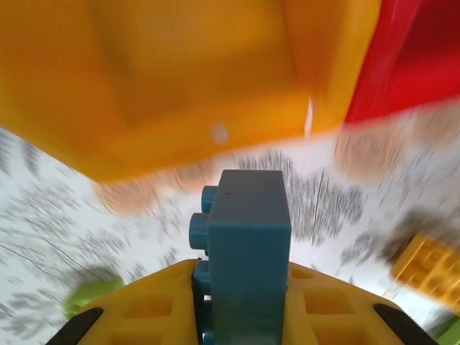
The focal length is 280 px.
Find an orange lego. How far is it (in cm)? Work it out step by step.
Position in the image: (427, 266)
Opposite edges: (424, 292), (448, 247)
Span in the image = sqrt((448 - 424)^2 + (292 - 247)^2) = 51 px
Real span ≈ 3.1 cm
Depth = focal length * real span / span in the image = 280 * 3.1 / 51 = 17.0 cm
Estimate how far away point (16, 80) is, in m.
0.09
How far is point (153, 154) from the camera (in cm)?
12.9
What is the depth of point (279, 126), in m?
0.13
